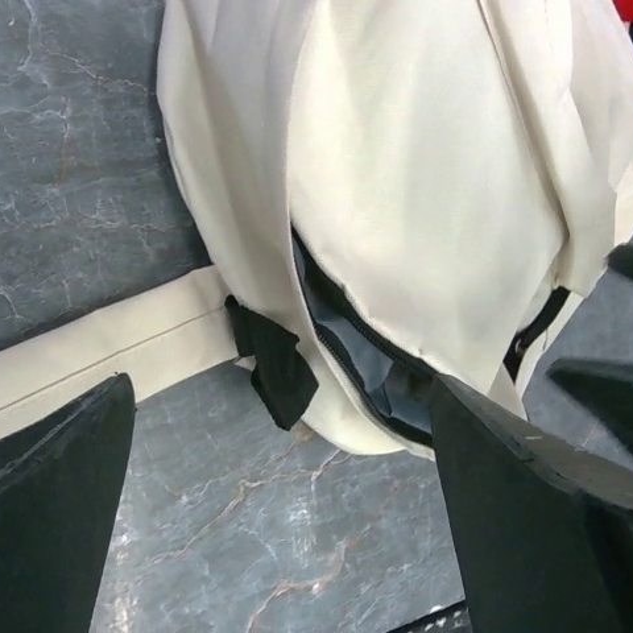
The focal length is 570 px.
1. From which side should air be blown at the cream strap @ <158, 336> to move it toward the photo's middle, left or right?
Left.
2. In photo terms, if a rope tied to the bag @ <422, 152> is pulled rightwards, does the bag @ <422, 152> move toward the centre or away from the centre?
Away from the centre.
